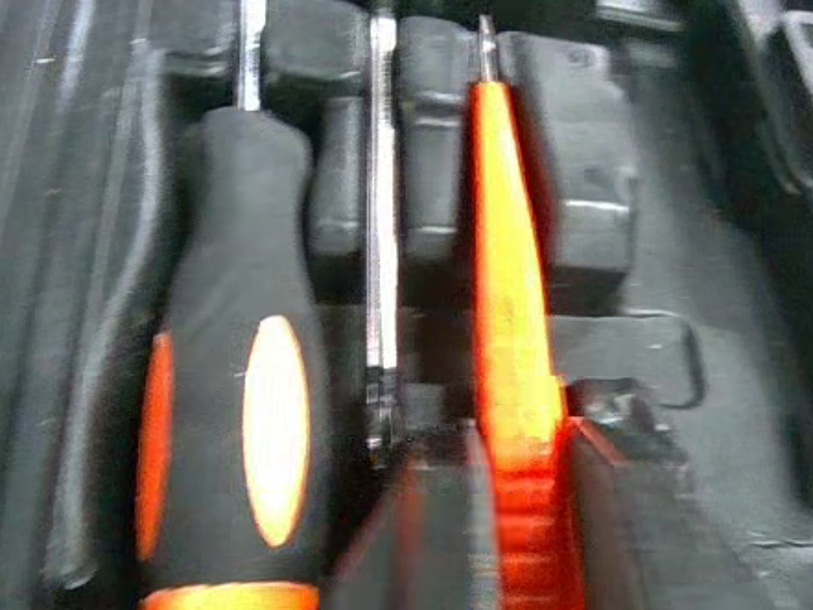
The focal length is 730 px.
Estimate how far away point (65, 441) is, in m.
0.089
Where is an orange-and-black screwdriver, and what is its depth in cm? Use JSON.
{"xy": [236, 463], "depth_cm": 8.8}
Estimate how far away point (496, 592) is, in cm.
6.2
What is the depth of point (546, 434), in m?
0.098
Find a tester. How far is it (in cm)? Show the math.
Location: (504, 277)
Edge pixels: (474, 371), (551, 363)
Size in pixels = √((551 - 474)² + (371 - 363)²) = 77 px
Real size ≈ 1.2 cm
Distance = focal length · real size / size in pixels = 730 · 1.2 / 77 = 11.4 cm
